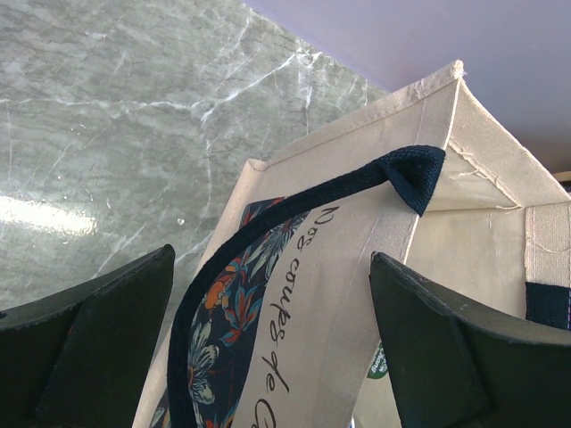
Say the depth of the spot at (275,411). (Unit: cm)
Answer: about 15.9 centimeters
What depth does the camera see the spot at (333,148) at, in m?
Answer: about 0.267 meters
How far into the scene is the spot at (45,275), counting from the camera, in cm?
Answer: about 29.6 centimeters
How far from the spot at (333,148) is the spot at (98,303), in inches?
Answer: about 8.3 inches
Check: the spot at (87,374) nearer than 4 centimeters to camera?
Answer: no
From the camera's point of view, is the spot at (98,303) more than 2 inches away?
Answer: yes
